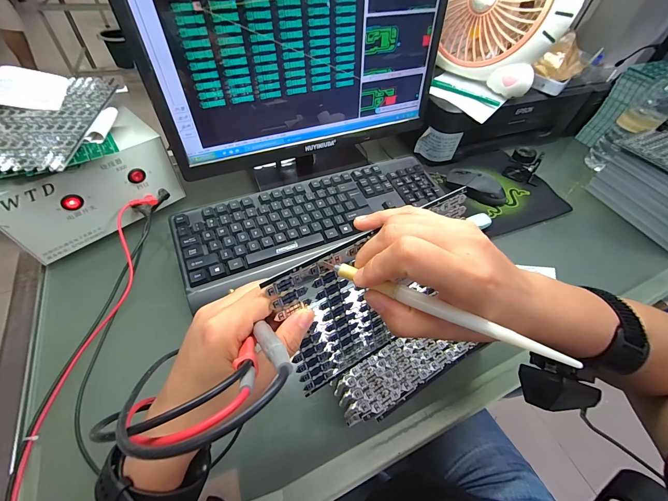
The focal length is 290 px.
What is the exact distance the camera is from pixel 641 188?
0.502m

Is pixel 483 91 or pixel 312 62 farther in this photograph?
pixel 483 91

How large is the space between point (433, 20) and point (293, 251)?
0.415 meters

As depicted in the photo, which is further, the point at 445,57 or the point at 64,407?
the point at 445,57

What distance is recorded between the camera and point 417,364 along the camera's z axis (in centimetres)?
26.5

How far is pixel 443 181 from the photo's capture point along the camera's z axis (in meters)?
0.567

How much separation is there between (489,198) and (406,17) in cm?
32.6

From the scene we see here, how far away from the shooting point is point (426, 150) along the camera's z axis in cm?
58.7

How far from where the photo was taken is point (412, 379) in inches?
10.12

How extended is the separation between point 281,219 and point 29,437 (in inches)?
13.72

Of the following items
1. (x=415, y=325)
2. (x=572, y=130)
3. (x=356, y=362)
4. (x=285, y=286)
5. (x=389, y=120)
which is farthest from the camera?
(x=572, y=130)

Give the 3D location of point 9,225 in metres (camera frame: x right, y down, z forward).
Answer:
(-0.372, -0.029, 0.334)

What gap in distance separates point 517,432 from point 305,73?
1.277 meters

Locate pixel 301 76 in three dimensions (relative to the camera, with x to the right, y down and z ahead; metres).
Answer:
(-0.046, -0.248, 0.415)

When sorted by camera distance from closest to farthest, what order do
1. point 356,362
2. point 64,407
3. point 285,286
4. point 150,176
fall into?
point 285,286 → point 356,362 → point 64,407 → point 150,176

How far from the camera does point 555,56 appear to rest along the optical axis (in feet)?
1.881

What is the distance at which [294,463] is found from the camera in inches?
11.69

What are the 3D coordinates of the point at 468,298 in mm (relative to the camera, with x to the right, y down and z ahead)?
(70, 25, 152)

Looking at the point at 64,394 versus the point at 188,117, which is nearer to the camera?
the point at 64,394

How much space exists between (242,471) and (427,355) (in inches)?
8.41

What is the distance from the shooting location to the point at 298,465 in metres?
0.296

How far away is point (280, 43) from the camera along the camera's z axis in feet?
1.244

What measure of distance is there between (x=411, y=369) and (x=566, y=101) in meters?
0.686
